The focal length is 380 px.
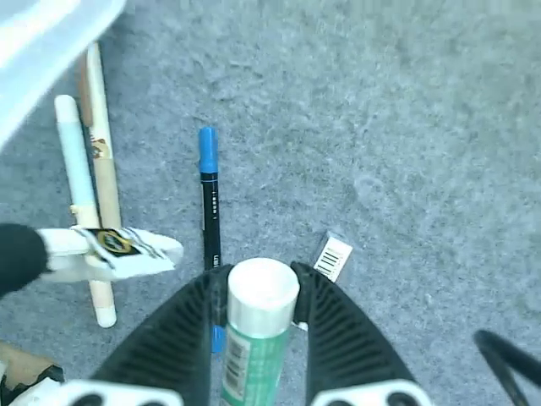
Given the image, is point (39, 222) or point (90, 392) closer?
point (90, 392)

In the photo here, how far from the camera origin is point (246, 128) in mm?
222

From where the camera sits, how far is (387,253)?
23.5 centimetres

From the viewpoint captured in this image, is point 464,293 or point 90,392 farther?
point 464,293

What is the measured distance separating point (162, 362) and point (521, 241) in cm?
22.6

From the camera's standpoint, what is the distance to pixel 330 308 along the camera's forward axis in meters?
0.106

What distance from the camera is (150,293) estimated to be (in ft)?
0.807

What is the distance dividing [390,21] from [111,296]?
0.231 meters

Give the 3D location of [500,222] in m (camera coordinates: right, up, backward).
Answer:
(0.132, -0.012, -0.229)

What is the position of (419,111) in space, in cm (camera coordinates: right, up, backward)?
(7.9, 5.2, -21.6)

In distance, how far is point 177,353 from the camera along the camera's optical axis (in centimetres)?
8.8

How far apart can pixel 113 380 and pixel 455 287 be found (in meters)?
0.216

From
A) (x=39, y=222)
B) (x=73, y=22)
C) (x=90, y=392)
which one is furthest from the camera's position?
(x=39, y=222)

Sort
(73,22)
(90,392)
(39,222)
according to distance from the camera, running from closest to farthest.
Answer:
(90,392) < (73,22) < (39,222)

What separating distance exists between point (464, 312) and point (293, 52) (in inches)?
7.47

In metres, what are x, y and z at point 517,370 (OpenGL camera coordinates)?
(0.155, -0.109, -0.248)

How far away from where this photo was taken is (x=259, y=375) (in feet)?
0.385

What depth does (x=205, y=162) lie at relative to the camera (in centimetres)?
21.8

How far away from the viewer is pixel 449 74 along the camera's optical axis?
0.211m

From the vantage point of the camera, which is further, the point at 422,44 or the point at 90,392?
the point at 422,44

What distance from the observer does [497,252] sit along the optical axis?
233mm

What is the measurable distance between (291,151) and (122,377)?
0.541 ft

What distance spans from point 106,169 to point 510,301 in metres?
0.259
